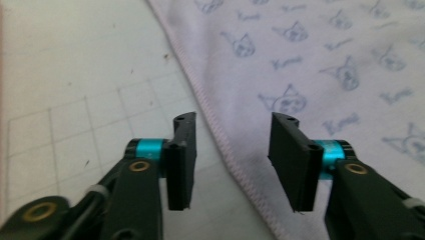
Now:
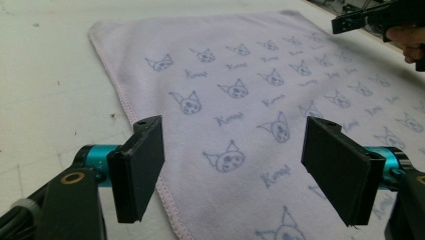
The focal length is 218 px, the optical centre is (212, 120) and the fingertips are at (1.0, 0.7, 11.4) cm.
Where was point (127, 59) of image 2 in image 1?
[176, 2]
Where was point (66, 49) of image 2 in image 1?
out of view
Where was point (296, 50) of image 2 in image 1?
out of view
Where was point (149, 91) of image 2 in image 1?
[200, 33]
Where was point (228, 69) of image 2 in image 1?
[284, 11]
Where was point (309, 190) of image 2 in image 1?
[383, 142]
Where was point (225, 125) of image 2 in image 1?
[281, 69]
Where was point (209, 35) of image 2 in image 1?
out of view
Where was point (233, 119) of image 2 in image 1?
[290, 63]
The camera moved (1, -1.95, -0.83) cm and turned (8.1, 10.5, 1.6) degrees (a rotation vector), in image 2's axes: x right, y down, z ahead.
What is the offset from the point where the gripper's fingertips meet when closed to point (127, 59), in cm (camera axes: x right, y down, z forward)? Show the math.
Same point in image 1: (176, 2)
Lens distortion: small
With the camera's turn undone = (176, 2) rotated by (-8.1, -10.5, -1.6) degrees = (134, 36)
Shift in y = 36 - 59 = -23 px
Pixels from centre = 36 - 120 = -84 px
Depth = (focal length * move down - pixels from centre * move ahead) / shift = (218 * (-1.95) - (-84) * (-0.83)) / (-23) = (-425.1 - 69.72) / (-23) = -494.82 / (-23) = 21.5 cm
Right of the camera = (x - centre x) * depth / focal length = (127 - 212) * 21.5 / 218 = -8.4 cm
Down from the camera = (y - centre y) * depth / focal length = (59 - 120) * 21.5 / 218 = -6.0 cm
From the fingertips = (right, down, depth) - fingertips = (-8.4, -6.0, 21.5) - (1.0, 0.7, 11.4) = (-9.4, -6.7, 10.1) cm
Between the fingers? no
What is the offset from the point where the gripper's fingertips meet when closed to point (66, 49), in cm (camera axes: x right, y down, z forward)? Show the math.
Same point in image 1: out of view, so can't triangulate
Depth: about 20.5 cm
Right of the camera: about -13.9 cm
Down from the camera: about -6.7 cm
From the fingertips = (right, down, depth) - fingertips = (-13.9, -6.7, 20.5) - (1.0, 0.7, 11.4) = (-14.9, -7.4, 9.1) cm
Between the fingers? no
